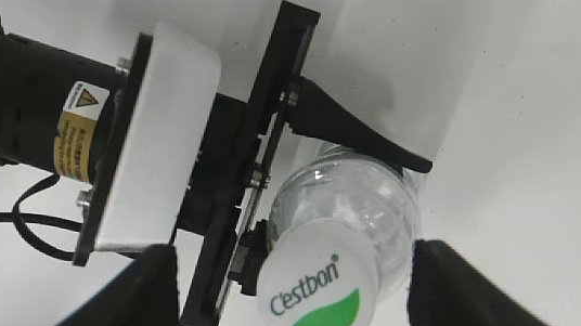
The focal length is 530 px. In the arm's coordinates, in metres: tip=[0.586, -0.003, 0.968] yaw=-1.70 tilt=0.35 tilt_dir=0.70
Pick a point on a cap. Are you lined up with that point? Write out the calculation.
Cap: pixel (318, 284)
Going straight down, the gripper lands at: (311, 254)
Offset right in the picture ≈ 0.002 m
Offset up in the picture ≈ -0.007 m
Picture right, in the arm's axes = (cos(yaw), sin(yaw)) = (cos(-1.70), sin(-1.70)) = (-0.129, -0.992)
Picture up, in the arm's axes = (-sin(yaw), cos(yaw)) = (0.992, -0.129)
Move = offset right * picture right + offset up * picture up = 0.002 * (-0.129, -0.992) + (-0.007) * (0.992, -0.129) = (-0.007, -0.001) m
Goal = tip + move = (0.586, -0.003) + (-0.007, -0.001) = (0.579, -0.004) m
Distance to move = sqrt((-0.007)^2 + (-0.001)^2) = 0.007 m
Lined up (within 0.02 m)? 0.007 < 0.02, so yes
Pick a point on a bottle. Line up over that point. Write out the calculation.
Bottle: pixel (343, 232)
Going straight down, the gripper lands at: (311, 254)
Offset right in the picture ≈ 0.007 m
Offset up in the picture ≈ 0.004 m
Picture right, in the arm's axes = (cos(yaw), sin(yaw)) = (cos(-1.70), sin(-1.70)) = (-0.129, -0.992)
Picture up, in the arm's axes = (-sin(yaw), cos(yaw)) = (0.992, -0.129)
Move = offset right * picture right + offset up * picture up = 0.007 * (-0.129, -0.992) + 0.004 * (0.992, -0.129) = (0.003, -0.007) m
Goal = tip + move = (0.586, -0.003) + (0.003, -0.007) = (0.589, -0.010) m
Distance to move = sqrt(0.003^2 + (-0.007)^2) = 0.008 m
Already lined up (within 0.02 m)? 0.008 < 0.02, so yes
